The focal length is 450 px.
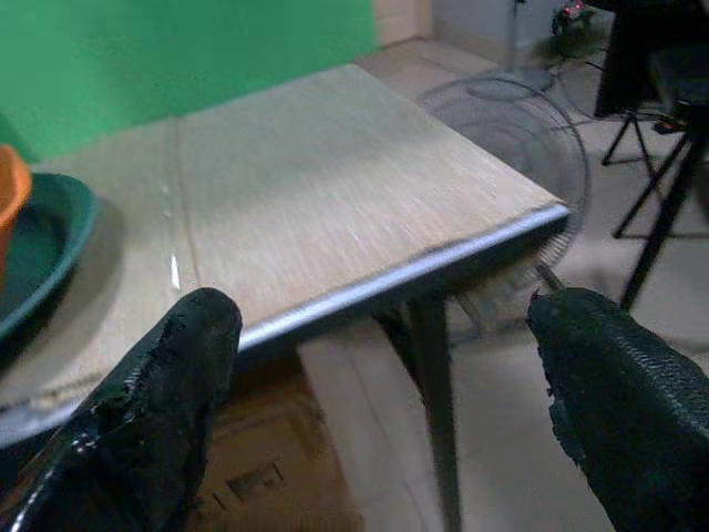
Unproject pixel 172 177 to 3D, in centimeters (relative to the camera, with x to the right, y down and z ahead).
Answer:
(-14.7, -7.1, 36.5)

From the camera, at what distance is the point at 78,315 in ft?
0.82

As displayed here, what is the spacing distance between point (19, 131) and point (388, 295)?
0.41 metres

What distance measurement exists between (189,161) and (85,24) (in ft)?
0.53

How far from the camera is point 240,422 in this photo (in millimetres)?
400

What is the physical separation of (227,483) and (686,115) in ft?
3.44

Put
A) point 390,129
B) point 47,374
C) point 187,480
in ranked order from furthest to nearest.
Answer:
point 390,129
point 47,374
point 187,480

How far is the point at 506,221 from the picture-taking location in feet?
0.81

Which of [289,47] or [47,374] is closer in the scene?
[47,374]

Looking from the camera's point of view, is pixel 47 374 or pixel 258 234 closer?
pixel 47 374

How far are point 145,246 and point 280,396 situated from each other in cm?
19.1

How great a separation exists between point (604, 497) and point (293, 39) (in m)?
0.49

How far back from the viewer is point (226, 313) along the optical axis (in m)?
0.10

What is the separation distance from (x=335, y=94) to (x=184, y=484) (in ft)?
1.36

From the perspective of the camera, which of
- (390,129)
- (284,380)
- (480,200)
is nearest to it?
(480,200)

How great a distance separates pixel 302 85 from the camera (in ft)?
1.54

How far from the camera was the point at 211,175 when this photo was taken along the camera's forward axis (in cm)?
35.5

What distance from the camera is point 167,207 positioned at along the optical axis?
327 millimetres

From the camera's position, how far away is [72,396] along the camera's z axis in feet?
0.68

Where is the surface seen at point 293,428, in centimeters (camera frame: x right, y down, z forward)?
(-5.8, 15.6, 43.2)

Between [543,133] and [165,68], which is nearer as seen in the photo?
[165,68]

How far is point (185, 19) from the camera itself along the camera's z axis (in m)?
0.43

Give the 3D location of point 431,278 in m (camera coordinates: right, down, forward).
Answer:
(0.042, 0.007, 0.240)
